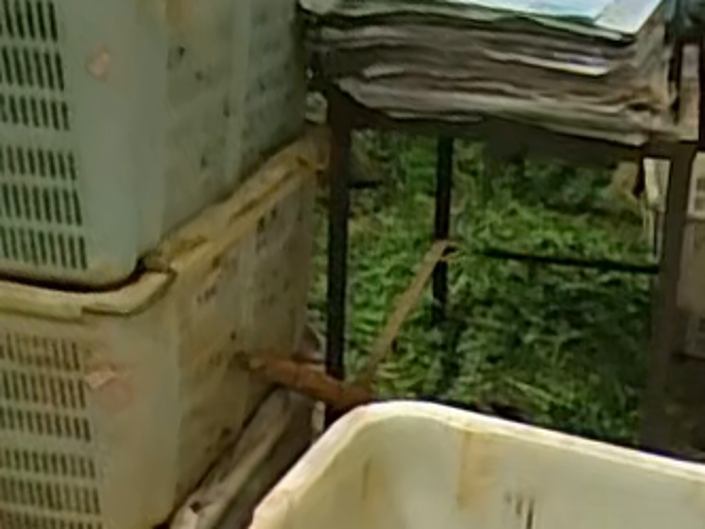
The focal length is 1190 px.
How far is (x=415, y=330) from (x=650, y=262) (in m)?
0.551

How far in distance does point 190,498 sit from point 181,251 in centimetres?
34.4

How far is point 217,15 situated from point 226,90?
101 millimetres

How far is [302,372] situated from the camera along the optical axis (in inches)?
65.38

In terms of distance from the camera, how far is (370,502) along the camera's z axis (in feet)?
3.379

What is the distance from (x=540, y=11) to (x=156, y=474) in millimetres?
740

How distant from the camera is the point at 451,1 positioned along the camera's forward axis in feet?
5.036

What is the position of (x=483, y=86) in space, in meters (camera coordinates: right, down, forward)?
(0.171, -0.232, 1.545)

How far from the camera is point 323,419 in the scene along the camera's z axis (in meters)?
1.739

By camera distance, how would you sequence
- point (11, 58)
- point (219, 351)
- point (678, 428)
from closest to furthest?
point (11, 58) < point (219, 351) < point (678, 428)

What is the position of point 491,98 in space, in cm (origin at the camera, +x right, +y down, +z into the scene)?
(18.2, -21.6, 154.3)

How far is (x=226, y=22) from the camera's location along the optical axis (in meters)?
1.418

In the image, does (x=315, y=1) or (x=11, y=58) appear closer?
(x=11, y=58)

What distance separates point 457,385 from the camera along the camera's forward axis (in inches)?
101.41

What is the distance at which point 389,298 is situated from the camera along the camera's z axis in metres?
2.726

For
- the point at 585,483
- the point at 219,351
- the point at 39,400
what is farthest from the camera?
the point at 219,351

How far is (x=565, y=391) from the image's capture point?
2332mm

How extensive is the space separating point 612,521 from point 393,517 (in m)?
0.192

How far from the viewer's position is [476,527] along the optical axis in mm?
1031

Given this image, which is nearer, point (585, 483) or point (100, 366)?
point (585, 483)

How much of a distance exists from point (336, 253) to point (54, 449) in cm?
58.8

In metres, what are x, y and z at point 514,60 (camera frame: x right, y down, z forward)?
(0.210, -0.264, 1.528)

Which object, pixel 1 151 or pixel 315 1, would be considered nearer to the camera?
pixel 1 151
